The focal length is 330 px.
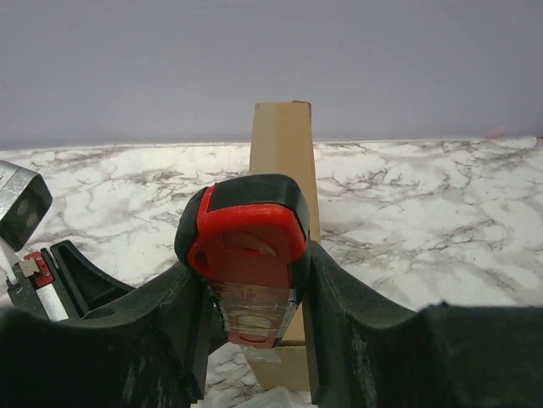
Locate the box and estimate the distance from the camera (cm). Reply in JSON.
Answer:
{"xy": [284, 136], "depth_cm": 33.8}

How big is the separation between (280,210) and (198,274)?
0.040 m

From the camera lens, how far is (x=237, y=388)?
368mm

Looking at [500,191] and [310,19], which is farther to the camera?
[500,191]

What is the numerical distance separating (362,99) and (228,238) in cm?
54.7

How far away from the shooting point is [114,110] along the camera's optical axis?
586 millimetres

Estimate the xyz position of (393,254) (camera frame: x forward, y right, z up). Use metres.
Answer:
(0.473, 0.170, -0.068)

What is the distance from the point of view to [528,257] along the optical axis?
466 mm

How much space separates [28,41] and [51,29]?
45mm

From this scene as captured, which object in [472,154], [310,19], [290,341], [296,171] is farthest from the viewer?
[472,154]

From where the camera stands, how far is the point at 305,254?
0.316 feet

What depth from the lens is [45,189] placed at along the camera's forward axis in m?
0.214

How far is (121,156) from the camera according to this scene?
2.008ft

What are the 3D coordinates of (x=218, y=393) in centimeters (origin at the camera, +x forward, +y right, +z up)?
(36.5, -6.2, -20.7)

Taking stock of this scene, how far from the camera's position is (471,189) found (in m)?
0.547

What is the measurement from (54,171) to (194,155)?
0.822ft

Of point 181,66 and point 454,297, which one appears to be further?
point 181,66

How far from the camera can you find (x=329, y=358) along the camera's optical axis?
0.088 metres
